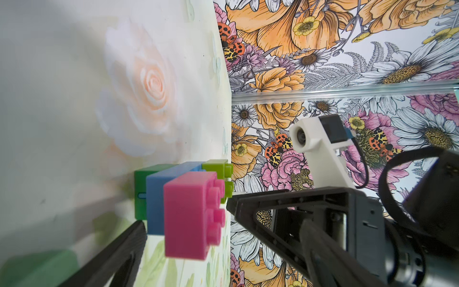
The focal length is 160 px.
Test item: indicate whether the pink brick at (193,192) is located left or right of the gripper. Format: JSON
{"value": "left"}
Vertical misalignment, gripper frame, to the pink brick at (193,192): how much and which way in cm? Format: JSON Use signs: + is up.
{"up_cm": 3.0}
